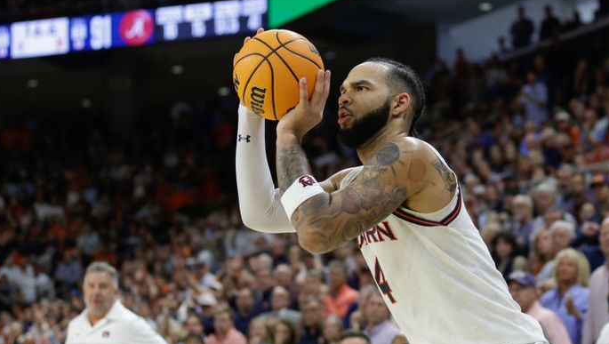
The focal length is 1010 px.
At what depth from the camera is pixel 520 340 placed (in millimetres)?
3270

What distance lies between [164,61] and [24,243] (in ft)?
20.9

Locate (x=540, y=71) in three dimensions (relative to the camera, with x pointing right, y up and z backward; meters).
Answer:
(3.60, 1.54, -15.36)

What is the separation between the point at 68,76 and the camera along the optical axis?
24000 millimetres

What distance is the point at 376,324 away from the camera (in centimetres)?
792

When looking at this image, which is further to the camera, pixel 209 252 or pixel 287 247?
pixel 209 252

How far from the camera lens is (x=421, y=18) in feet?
66.5

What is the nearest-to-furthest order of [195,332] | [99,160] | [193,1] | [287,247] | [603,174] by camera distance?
[195,332], [603,174], [287,247], [193,1], [99,160]

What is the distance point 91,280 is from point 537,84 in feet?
32.4

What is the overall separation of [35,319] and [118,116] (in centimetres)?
1050

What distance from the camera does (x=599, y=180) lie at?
1008 cm

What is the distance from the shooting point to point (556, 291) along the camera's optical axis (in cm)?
770

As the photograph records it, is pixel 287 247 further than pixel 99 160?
No

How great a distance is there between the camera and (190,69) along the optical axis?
24.0m

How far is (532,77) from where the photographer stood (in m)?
15.0

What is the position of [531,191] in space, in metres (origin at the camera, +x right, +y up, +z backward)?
(2.40, -0.21, -10.61)

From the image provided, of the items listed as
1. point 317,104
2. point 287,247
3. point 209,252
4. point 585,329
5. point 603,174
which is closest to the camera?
point 317,104

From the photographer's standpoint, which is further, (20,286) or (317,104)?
(20,286)

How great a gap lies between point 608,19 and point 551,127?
4.32 m

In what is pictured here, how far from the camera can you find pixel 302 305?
911 cm

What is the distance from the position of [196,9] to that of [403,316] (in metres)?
16.4

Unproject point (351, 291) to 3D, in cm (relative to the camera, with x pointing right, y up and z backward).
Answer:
(45, -114, -966)

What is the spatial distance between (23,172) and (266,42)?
64.4 feet
